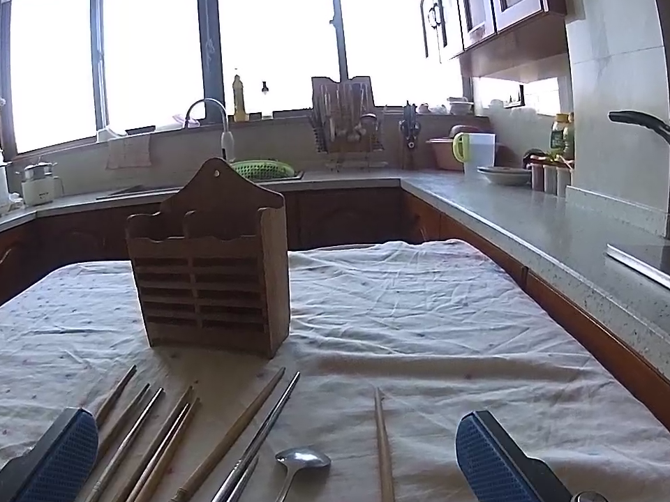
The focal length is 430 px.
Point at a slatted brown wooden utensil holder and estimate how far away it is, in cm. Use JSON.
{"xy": [209, 263], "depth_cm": 38.6}
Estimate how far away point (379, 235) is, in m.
1.45
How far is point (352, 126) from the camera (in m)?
1.66
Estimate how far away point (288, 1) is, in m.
1.84
